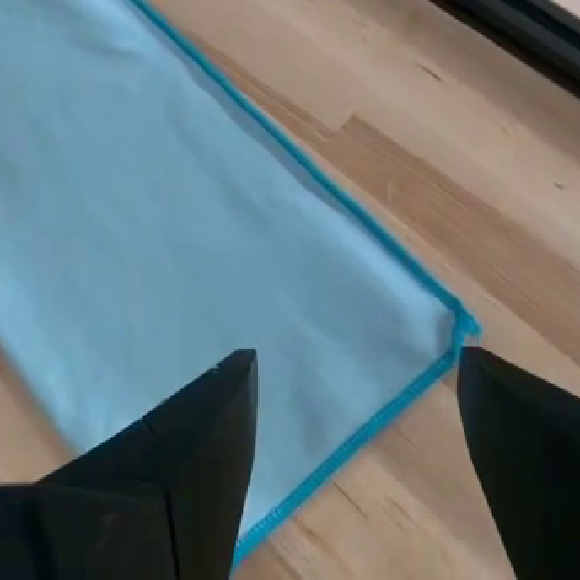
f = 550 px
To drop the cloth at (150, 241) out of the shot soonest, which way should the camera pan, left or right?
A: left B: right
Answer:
B
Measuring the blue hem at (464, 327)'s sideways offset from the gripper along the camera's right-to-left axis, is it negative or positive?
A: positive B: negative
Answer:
B
